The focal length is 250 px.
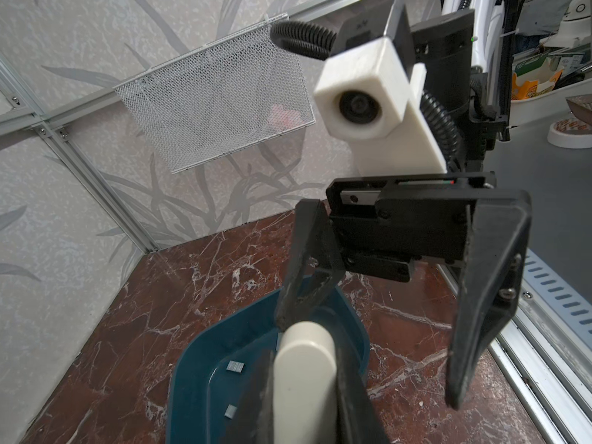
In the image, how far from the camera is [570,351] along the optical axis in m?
0.260

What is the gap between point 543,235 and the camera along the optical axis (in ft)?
1.213

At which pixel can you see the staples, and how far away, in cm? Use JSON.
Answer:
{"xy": [235, 366], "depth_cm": 37.8}

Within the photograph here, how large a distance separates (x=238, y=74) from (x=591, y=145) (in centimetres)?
72.7

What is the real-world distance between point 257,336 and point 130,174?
1.864 feet

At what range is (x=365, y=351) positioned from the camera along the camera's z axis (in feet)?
0.899

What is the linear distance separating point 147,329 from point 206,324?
0.451 ft

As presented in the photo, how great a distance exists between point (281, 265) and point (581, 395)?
43.4cm

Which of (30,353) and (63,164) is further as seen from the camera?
(63,164)

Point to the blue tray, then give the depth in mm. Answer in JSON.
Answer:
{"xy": [191, 365], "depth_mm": 358}

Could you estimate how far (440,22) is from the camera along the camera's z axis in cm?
15.2

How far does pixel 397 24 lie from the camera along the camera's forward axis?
9.4 cm

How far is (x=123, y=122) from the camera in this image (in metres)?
0.629

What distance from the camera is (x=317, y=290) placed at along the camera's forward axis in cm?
16.8

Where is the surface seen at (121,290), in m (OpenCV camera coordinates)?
(-0.436, 0.161, 0.651)

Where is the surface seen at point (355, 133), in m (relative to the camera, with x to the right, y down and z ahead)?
(0.029, -0.040, 0.119)

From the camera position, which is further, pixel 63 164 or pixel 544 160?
pixel 63 164

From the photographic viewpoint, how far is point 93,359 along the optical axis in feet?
1.645
